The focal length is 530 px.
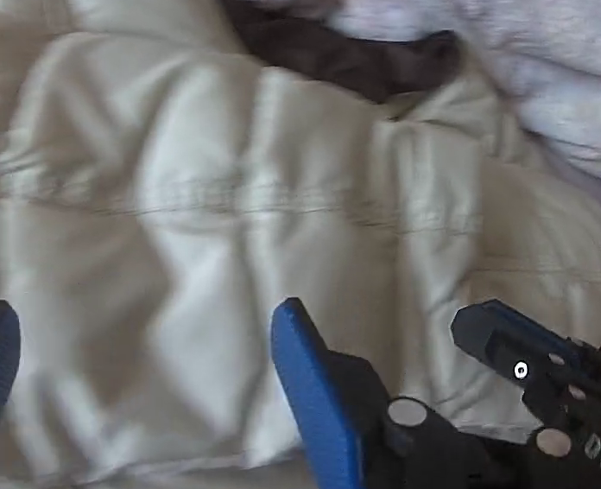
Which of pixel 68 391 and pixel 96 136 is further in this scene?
pixel 96 136

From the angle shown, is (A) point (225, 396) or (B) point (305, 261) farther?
(B) point (305, 261)

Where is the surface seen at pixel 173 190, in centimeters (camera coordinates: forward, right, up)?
(18.0, -4.4, 1.9)

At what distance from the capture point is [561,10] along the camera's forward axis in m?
0.368

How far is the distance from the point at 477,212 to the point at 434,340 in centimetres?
6.9

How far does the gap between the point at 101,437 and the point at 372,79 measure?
0.913 feet

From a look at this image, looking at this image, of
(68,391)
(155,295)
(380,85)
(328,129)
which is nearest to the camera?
(68,391)

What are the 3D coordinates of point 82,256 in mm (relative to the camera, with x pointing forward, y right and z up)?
(159, -69, -5)

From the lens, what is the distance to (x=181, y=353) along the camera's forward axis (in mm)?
165

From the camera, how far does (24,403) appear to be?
13.8cm

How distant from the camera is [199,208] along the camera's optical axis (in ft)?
0.596

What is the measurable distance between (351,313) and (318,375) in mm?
107

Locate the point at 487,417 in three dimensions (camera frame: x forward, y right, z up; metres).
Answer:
(0.269, 0.107, -0.094)

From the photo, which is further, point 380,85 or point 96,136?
point 380,85

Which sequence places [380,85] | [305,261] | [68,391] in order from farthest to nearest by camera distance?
[380,85] → [305,261] → [68,391]

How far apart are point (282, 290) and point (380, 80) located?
21.1 centimetres

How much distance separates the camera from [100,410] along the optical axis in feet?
0.486

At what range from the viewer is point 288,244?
0.192m

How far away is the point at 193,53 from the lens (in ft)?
0.691

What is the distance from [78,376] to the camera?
0.146 meters

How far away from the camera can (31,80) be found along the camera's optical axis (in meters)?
0.166

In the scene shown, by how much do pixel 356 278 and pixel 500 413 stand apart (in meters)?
0.142

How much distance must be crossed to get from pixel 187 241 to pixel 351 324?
7.0 centimetres
